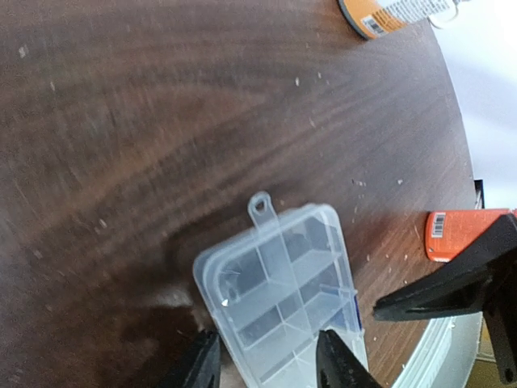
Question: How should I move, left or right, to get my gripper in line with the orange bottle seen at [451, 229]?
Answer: right

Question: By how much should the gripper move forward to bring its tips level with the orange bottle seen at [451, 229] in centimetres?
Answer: 12.8

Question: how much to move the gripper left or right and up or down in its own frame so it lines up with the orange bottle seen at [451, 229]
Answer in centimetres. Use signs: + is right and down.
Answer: 17.5, 2.8

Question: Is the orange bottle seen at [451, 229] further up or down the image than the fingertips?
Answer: up

